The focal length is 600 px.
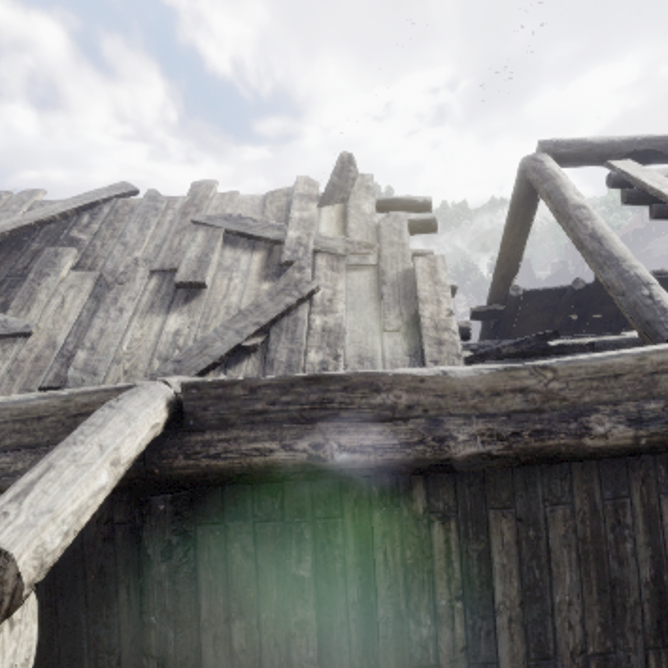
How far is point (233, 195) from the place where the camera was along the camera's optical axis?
29.8ft

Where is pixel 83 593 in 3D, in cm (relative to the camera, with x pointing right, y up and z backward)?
(-200, -210, -485)

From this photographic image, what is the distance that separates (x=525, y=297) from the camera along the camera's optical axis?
39.5ft

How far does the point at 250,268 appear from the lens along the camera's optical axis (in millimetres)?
7539

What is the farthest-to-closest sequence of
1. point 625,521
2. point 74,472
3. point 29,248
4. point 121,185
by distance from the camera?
point 121,185
point 29,248
point 625,521
point 74,472

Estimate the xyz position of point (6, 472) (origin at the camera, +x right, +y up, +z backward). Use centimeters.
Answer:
(-256, -111, -486)

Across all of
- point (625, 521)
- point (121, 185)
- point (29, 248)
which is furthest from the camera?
point (121, 185)

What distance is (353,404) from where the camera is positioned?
489 cm

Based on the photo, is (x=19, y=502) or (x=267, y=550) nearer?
(x=19, y=502)

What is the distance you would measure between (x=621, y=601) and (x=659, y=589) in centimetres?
32

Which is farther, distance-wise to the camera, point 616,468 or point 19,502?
point 616,468

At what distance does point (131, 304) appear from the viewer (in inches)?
277

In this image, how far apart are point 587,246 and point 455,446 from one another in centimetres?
362

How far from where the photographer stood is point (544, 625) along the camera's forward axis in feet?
15.3

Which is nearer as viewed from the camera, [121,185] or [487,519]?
[487,519]

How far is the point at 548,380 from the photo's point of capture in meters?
4.78

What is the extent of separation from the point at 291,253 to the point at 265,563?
3.95m

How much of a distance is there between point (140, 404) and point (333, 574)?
2.03 m

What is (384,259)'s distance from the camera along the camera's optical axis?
24.5 feet

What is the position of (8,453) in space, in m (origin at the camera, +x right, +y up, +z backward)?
(-2.59, -0.98, -4.95)

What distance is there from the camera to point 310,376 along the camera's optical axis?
194 inches

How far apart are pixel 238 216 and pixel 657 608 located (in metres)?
6.63

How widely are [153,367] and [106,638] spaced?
254 cm
